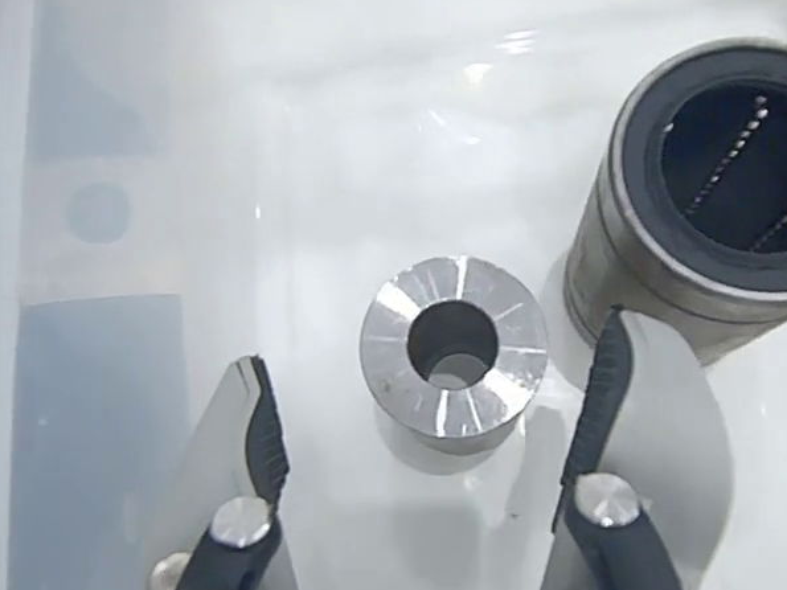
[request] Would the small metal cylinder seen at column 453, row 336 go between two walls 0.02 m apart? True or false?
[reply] False.
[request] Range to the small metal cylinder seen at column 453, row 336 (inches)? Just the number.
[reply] 5.7
